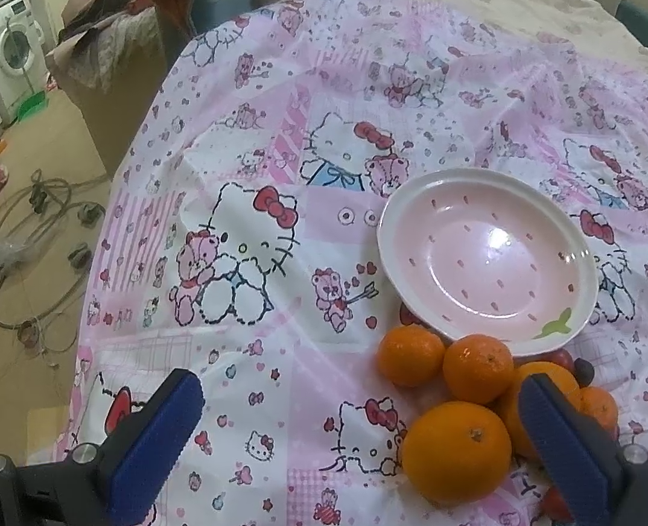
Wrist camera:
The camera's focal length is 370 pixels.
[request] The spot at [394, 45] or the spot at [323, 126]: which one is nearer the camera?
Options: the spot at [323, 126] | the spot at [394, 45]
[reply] the spot at [323, 126]
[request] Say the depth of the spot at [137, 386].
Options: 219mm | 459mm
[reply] 219mm
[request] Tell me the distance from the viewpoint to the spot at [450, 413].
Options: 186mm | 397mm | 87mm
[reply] 186mm
